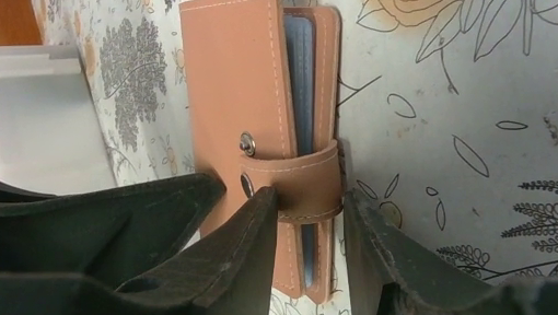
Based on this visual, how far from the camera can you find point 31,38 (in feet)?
1.793

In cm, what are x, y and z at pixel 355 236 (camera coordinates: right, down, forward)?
(2.0, 2.1, 12.2)

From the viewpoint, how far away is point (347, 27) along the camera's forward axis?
141 mm

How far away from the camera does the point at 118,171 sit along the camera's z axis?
1.239 feet

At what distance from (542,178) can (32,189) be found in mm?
340

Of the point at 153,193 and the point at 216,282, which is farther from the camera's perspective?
the point at 153,193

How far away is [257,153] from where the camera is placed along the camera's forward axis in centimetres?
16.3

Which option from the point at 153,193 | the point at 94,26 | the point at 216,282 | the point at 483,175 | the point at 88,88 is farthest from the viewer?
the point at 88,88

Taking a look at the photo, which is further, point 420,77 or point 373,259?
point 420,77

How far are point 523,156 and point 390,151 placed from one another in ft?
0.133

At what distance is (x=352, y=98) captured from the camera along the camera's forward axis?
0.145 metres

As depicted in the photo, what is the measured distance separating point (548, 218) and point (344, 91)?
70mm

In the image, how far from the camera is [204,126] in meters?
0.192

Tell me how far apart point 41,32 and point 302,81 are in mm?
498

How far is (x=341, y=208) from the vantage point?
6.13 inches

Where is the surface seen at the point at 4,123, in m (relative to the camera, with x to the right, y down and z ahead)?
(-0.199, -0.025, 0.357)

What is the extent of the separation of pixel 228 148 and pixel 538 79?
113 millimetres

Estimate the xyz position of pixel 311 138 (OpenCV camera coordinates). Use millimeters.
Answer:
(11, -6, 154)

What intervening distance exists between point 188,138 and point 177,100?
2.2cm

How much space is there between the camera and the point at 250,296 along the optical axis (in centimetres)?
9.3

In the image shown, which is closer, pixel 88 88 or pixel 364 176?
pixel 364 176

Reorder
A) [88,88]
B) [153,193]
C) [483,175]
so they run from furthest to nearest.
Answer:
1. [88,88]
2. [153,193]
3. [483,175]

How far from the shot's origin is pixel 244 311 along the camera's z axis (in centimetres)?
8.7
